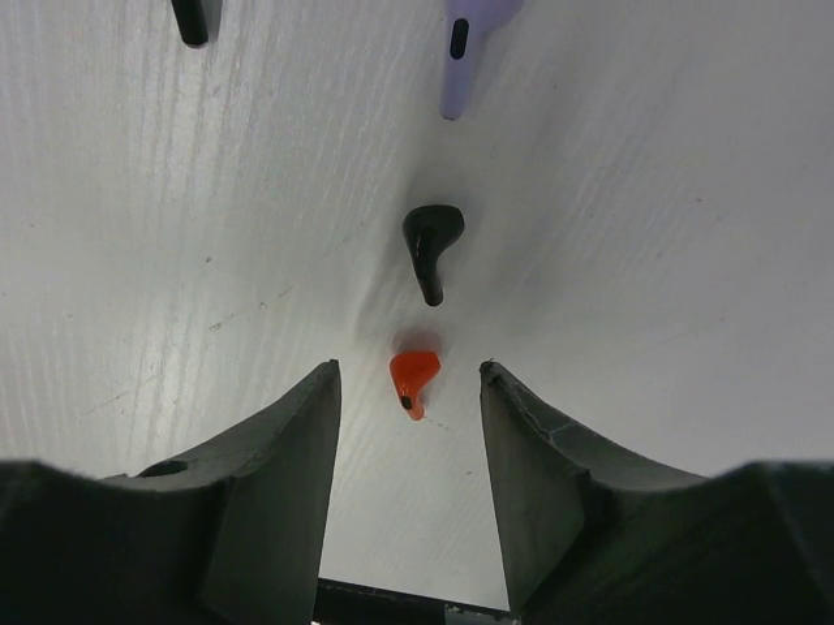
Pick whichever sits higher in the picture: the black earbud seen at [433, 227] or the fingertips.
the black earbud seen at [433, 227]
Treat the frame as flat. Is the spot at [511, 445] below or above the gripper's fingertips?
below
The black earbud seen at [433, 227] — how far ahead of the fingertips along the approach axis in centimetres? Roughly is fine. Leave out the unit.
2
